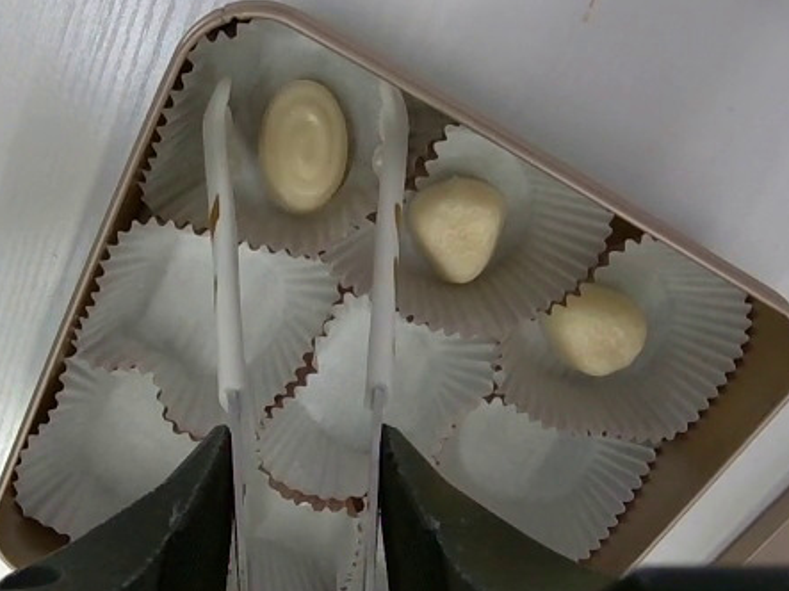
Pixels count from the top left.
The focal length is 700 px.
Relative to my fingertips, how far to the side is the paper cup at x=647, y=403?
Answer: 4.4 inches to the right.
Give the along-axis distance from the fingertip plane to the pale round chocolate at x=303, y=146.
Answer: 3.6 inches forward.
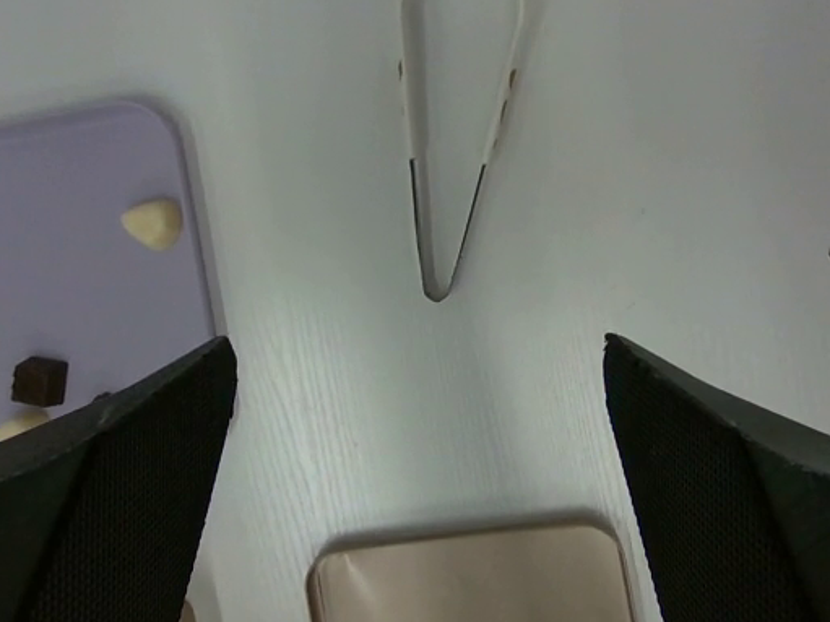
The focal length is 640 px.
Relative to my fingertips, how far to the side is the tan box at x=518, y=588?
Answer: 2.2 inches to the right.
Give the along-axis distance from the fingertip plane to the purple tray at x=25, y=202.
Answer: 7.9 inches forward.
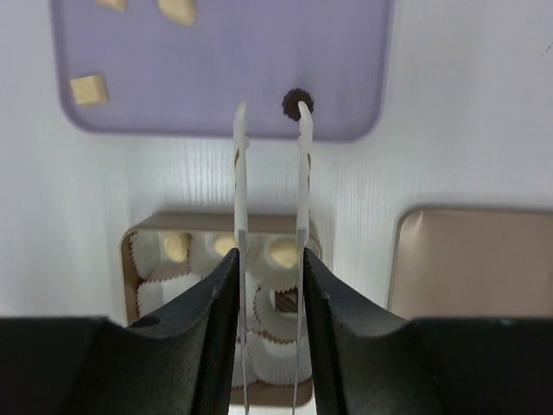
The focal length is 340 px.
Relative to my fingertips, how far to the side is the purple tray at x=177, y=79?
Answer: 3.5 inches to the left.
Give the along-axis distance from the fingertip plane to the purple tray at x=177, y=79.
Answer: 8.8 inches forward.
